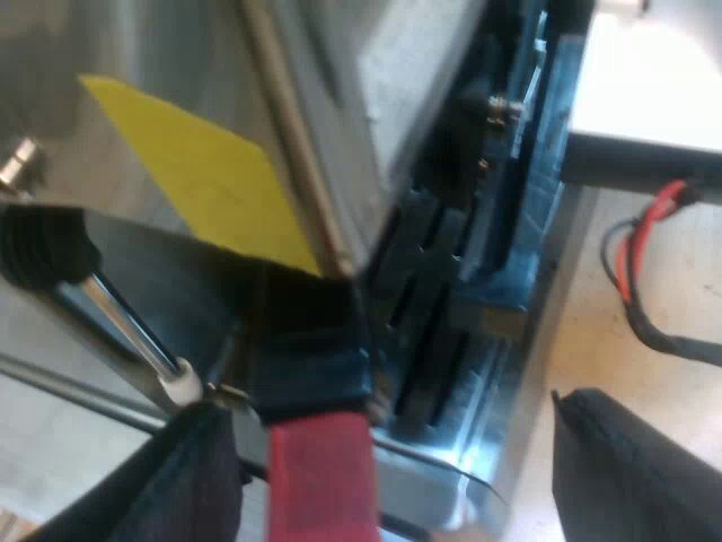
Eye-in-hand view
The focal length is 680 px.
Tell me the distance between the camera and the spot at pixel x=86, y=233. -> About 19.9 cm.
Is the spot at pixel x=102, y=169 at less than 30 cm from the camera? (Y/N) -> Y
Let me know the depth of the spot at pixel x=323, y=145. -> Roughly 9.2 cm from the viewpoint.
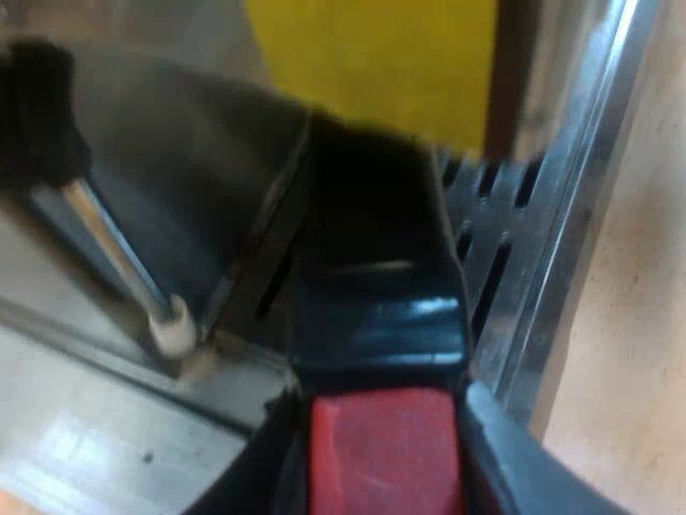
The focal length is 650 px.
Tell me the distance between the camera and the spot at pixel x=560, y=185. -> About 27.0 cm.
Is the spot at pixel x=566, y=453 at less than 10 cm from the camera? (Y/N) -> N
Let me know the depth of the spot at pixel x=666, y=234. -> Roughly 31.3 cm from the viewpoint.
